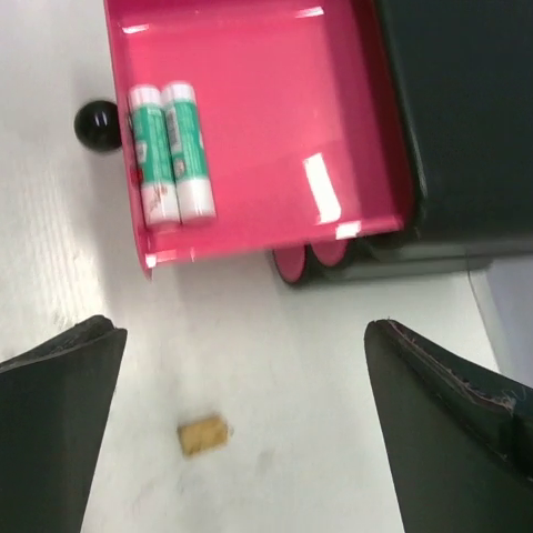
Input: Relative to my fingertips, how far to the side is the glossy pink plastic drawer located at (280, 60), in inches? Just the number. Count right as positive.
Output: 0.8
Input: The black knob closer than 13 inches to the fingertips?
Output: yep
Input: Measure the gap from the fingertips to the small tan block. Give it in inches. Just the number.
Output: 8.8
Input: How far is the glossy pink plastic drawer from me, looking through this camera, in inches? Just the number.
Output: 11.6
